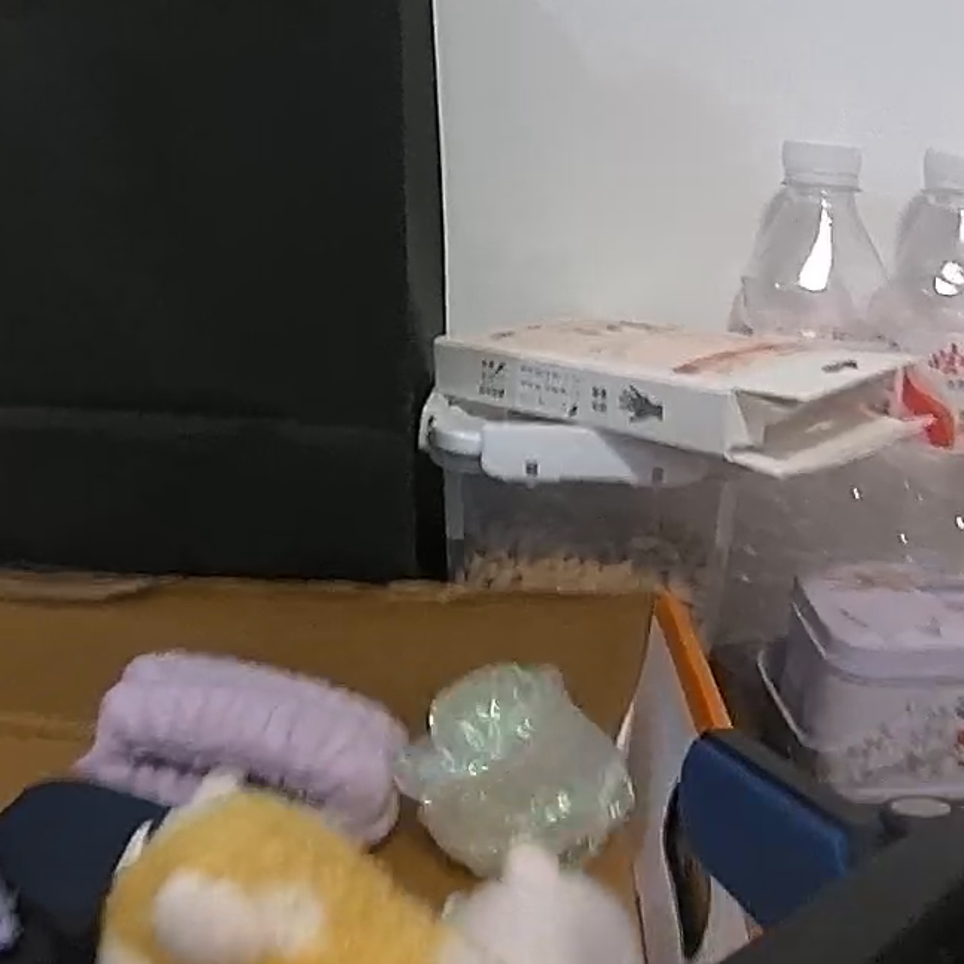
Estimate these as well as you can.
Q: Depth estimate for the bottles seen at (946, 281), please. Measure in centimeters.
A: about 41.2 cm
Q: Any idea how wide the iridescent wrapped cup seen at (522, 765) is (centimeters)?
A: about 6.0 cm
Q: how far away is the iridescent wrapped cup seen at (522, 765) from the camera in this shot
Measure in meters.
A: about 0.312 m
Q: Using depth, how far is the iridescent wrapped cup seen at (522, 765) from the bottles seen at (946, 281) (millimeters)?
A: about 283 mm
